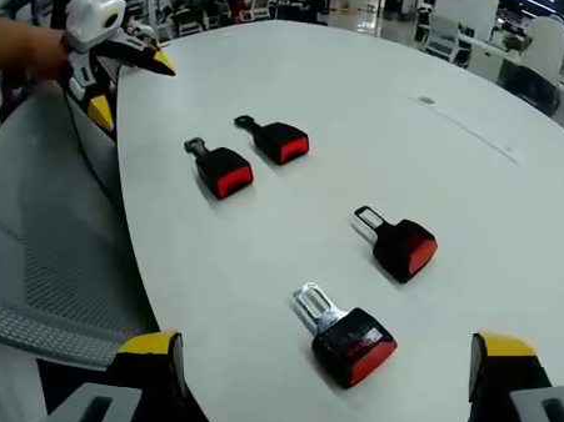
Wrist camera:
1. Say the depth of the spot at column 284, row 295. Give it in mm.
227
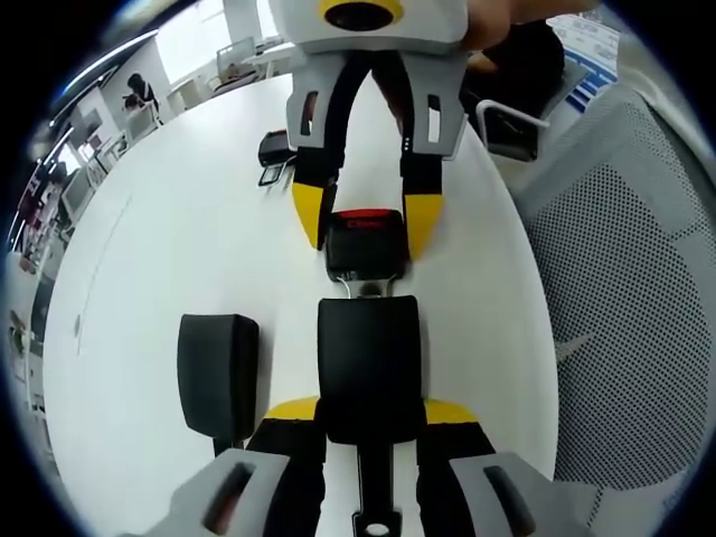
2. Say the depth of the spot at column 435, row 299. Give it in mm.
149
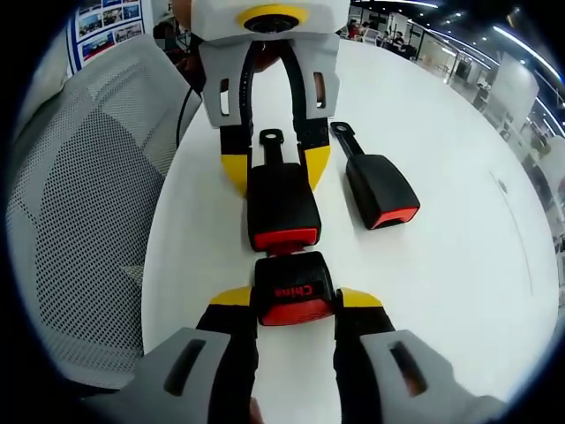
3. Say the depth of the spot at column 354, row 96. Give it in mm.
288
